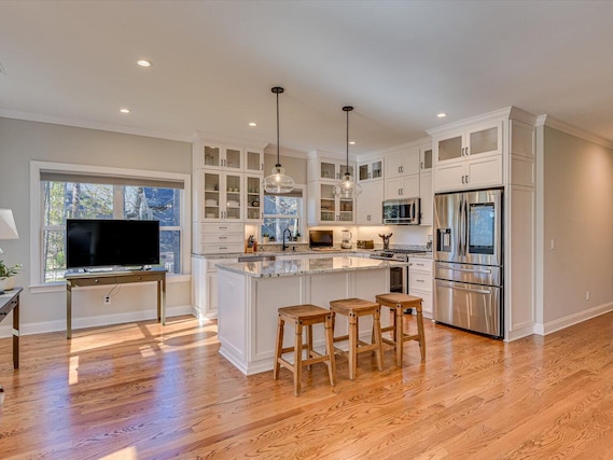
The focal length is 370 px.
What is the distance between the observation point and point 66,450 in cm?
208

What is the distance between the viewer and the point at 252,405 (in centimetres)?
263

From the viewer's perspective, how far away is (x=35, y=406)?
8.41 ft

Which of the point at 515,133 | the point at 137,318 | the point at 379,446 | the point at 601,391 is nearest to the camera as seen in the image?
the point at 379,446

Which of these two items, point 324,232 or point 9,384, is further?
point 324,232

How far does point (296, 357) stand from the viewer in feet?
9.31

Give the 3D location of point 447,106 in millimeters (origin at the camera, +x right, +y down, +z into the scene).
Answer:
(1525, -1340, 3994)

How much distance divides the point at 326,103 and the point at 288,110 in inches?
19.1

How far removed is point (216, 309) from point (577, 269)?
4934mm

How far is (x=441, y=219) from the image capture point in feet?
15.8

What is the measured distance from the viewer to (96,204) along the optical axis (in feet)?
15.8

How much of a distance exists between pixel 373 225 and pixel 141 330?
13.5 ft

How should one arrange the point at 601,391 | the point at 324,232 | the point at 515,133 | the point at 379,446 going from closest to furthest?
the point at 379,446 < the point at 601,391 < the point at 515,133 < the point at 324,232

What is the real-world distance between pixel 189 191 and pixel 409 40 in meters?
3.75

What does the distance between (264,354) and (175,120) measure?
307 centimetres

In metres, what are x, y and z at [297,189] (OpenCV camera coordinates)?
(-0.15, -0.72, 6.49)

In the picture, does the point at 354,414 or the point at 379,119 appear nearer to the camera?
the point at 354,414

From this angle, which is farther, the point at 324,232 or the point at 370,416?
the point at 324,232

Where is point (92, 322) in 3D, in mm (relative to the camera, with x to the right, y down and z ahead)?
(-2749, 1188, 4658)

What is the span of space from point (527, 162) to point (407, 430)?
3509mm

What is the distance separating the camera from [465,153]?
455 cm

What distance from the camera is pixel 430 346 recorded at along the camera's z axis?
4003mm

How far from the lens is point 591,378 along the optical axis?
3.15m
